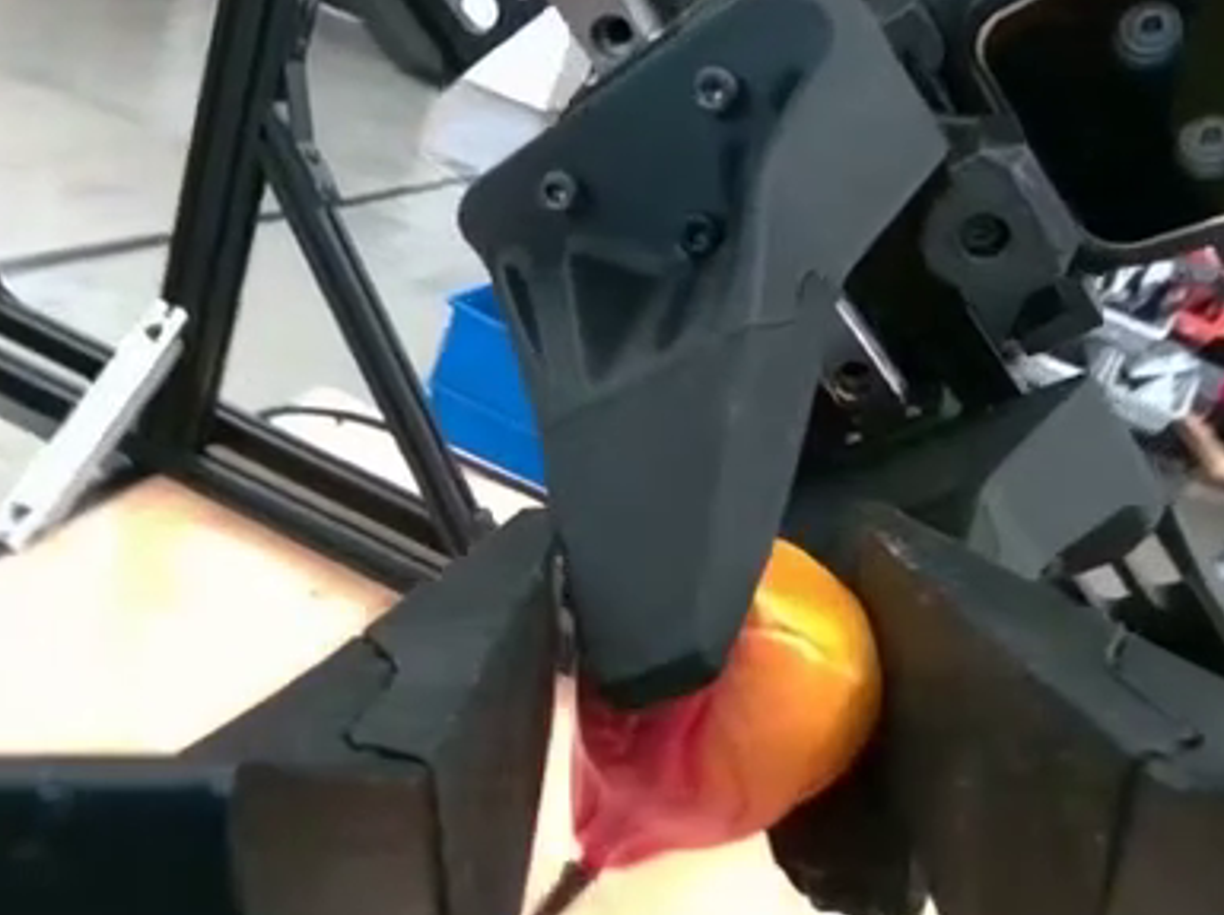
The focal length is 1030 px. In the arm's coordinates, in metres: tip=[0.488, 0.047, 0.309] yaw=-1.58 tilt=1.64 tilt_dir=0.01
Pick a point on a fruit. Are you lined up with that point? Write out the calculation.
Fruit: at (739, 710)
Going straight down, the gripper lands at: (698, 540)
Error right in the picture ~ 0.003 m
Error up in the picture ~ -0.024 m
Picture right, in the arm's axes = (cos(yaw), sin(yaw)) = (cos(-1.58), sin(-1.58)) = (-0.009, -1.000)
Picture up, in the arm's axes = (-sin(yaw), cos(yaw)) = (1.000, -0.009)
Move = error right * picture right + error up * picture up = 0.003 * (-0.009, -1.000) + (-0.024) * (1.000, -0.009) = (-0.024, -0.003) m
Target = tip + move = (0.488, 0.047) + (-0.024, -0.003) = (0.464, 0.044) m
Length of the move = sqrt((-0.024)**2 + (-0.003)**2) = 0.024 m
Lined up (within 0.02 m)? 0.024 >= 0.02, so no
